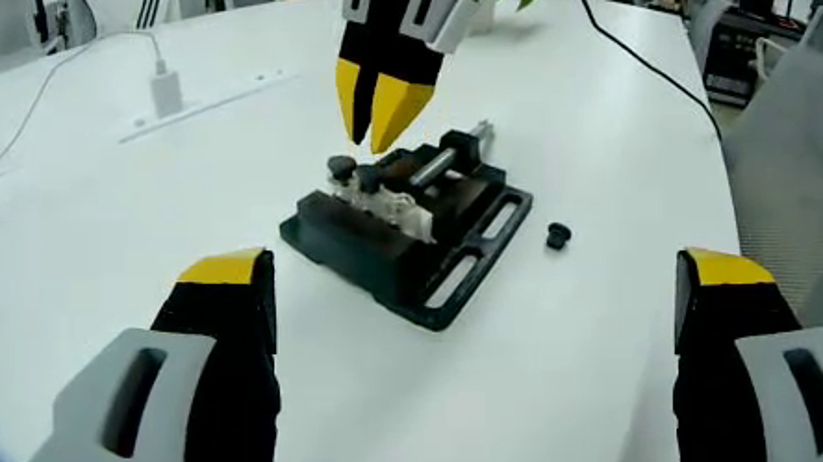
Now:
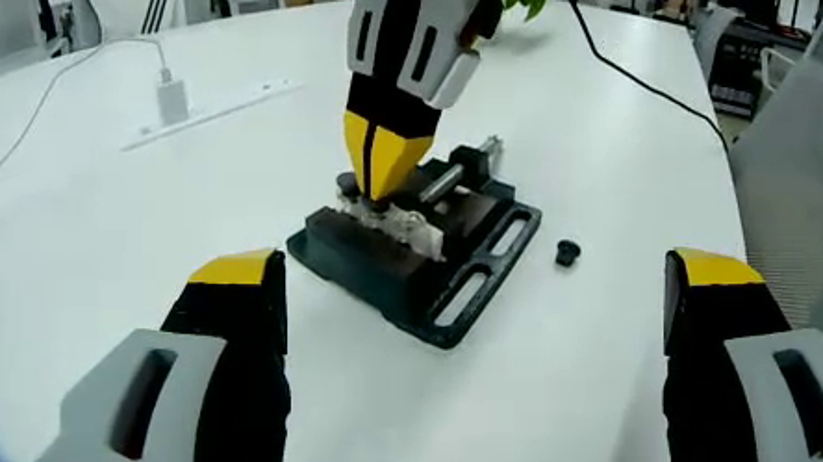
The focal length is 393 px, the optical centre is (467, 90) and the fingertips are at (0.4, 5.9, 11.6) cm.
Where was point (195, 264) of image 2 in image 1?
[185, 264]
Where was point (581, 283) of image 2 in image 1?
[573, 267]
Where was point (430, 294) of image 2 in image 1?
[421, 275]
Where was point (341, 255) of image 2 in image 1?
[332, 237]
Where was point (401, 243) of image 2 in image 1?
[391, 226]
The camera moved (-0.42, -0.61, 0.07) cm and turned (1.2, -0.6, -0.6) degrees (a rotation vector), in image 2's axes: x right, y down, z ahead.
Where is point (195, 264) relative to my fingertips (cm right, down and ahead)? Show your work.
Same point in image 1: (185, 264)
Lens distortion: too large to triangulate
Depth by eye ≈ 20.1 cm
Right of the camera ≈ -18.6 cm
Down from the camera ≈ 11.9 cm
Offset = (right, down, depth) - fingertips = (-18.6, 11.9, 20.1) - (0.4, 5.9, 11.6) = (-19.0, 6.0, 8.5) cm
If I closed now, would that point be between the fingertips? no
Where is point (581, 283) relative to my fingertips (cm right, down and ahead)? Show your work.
Same point in image 1: (573, 267)
Lens distortion: too large to triangulate
Depth by eye ≈ 23.8 cm
Right of the camera ≈ 7.9 cm
Down from the camera ≈ 13.3 cm
Offset = (right, down, depth) - fingertips = (7.9, 13.3, 23.8) - (0.4, 5.9, 11.6) = (7.5, 7.4, 12.2) cm
If I closed now, would that point be between the fingertips? no
